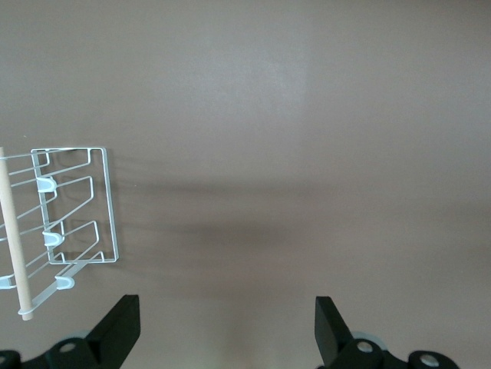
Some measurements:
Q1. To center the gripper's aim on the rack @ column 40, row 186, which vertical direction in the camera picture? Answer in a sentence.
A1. In this camera frame, the fingers aim at the rack @ column 40, row 186 once they move up.

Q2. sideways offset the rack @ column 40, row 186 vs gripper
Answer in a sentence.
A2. Laterally, the rack @ column 40, row 186 lies away from the gripper tips by 283 millimetres left.

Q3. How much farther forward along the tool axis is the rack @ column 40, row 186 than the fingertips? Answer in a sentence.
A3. The forward offset of the rack @ column 40, row 186 from the gripper's fingertips along the tool axis is 255 millimetres.

